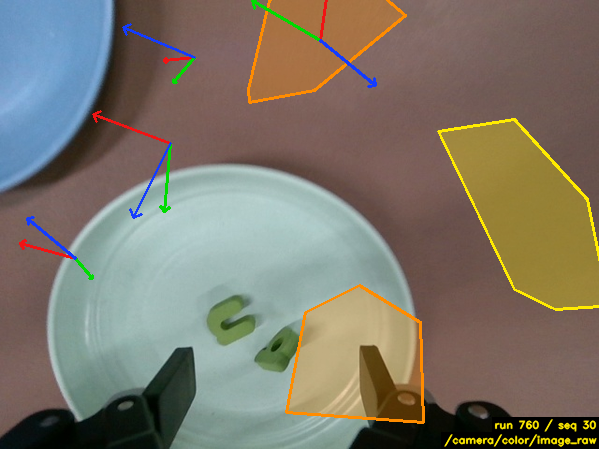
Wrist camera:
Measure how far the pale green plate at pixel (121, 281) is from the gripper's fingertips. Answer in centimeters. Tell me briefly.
The pale green plate at pixel (121, 281) is located 10.6 centimeters from the end effector's fingertips.
